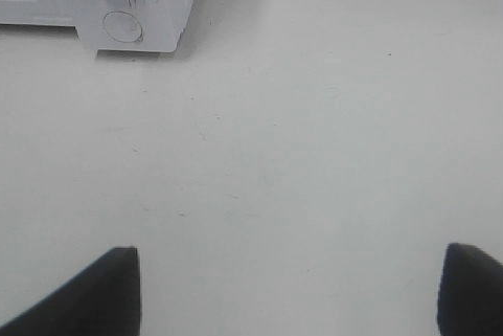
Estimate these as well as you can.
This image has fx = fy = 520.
Is the round button near (121, 26) less than 80 cm away from the gripper tips or not? Yes.
